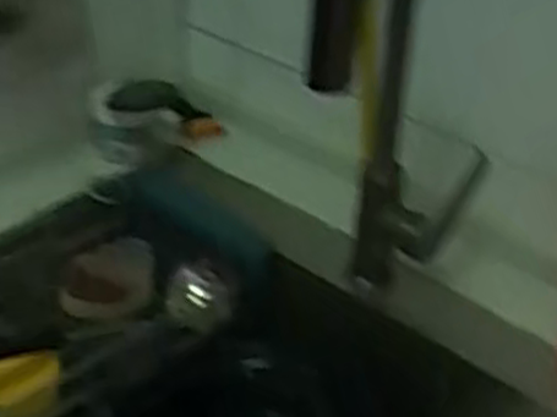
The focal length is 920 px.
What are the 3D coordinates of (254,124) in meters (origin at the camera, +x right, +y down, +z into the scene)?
(-0.030, -0.105, 1.150)

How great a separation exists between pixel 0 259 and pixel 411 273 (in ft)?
1.380

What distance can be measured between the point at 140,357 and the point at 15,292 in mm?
160

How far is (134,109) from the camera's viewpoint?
1.068 m

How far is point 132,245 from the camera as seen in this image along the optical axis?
103.8 cm

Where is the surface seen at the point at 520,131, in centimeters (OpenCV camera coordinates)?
(36.5, -11.6, 138.0)

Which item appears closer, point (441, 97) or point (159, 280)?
point (159, 280)

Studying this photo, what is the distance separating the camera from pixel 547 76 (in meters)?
1.287

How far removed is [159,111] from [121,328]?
0.318 metres

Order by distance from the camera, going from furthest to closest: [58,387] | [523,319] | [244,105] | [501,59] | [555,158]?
[555,158] > [501,59] > [244,105] > [523,319] > [58,387]

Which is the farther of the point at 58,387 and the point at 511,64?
the point at 511,64

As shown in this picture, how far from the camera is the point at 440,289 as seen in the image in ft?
3.045

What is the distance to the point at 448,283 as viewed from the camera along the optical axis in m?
0.920

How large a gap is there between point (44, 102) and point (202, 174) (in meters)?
0.196

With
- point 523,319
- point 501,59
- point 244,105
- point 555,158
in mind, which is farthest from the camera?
point 555,158

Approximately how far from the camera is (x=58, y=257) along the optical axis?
3.301 feet

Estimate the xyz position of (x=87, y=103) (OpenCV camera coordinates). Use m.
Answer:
(-0.213, -0.117, 1.034)

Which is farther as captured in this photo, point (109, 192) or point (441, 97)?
point (441, 97)

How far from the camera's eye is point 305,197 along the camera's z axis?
124.3 centimetres

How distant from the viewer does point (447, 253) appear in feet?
2.974

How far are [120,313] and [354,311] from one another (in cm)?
24.3

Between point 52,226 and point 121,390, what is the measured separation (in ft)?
0.770

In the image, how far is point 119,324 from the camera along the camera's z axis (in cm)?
90.2
